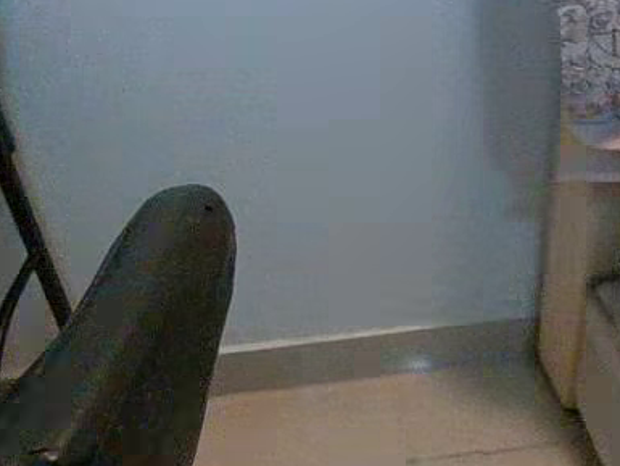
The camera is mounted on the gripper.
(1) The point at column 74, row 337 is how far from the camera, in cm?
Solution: 6.9 cm
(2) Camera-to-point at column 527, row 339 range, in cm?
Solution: 106.0 cm
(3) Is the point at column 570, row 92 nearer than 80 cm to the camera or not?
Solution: yes
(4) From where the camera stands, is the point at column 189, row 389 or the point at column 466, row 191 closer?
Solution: the point at column 189, row 389
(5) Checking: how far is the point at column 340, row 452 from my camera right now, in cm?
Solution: 98.8 cm
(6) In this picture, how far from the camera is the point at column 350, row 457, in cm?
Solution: 97.9 cm
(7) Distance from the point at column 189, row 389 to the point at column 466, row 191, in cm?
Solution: 85.6 cm
